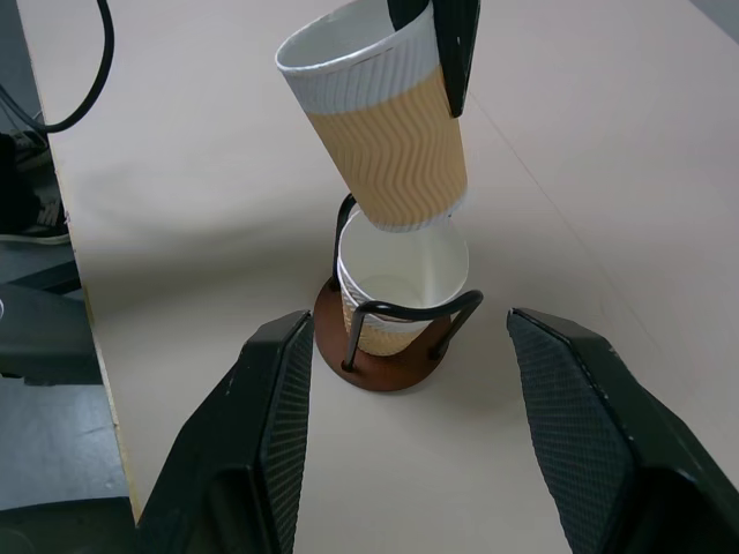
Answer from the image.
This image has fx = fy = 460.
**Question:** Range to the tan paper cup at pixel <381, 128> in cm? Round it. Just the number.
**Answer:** 17

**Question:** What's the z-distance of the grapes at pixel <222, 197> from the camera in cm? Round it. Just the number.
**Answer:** Not in view

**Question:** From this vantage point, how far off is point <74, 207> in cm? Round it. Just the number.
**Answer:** 38

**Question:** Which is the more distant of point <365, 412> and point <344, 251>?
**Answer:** point <365, 412>

